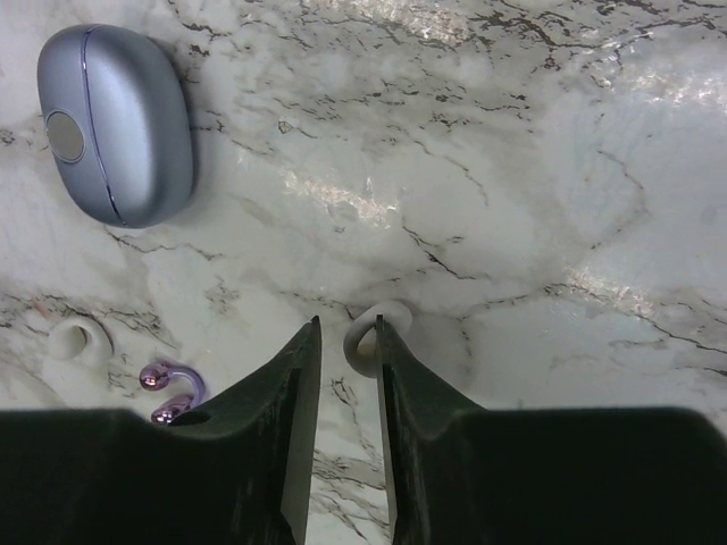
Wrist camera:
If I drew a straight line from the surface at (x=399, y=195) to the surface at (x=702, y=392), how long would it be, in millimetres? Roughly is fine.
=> 113mm
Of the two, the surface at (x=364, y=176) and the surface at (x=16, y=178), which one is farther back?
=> The surface at (x=16, y=178)
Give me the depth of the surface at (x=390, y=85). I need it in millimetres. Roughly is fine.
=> 132mm
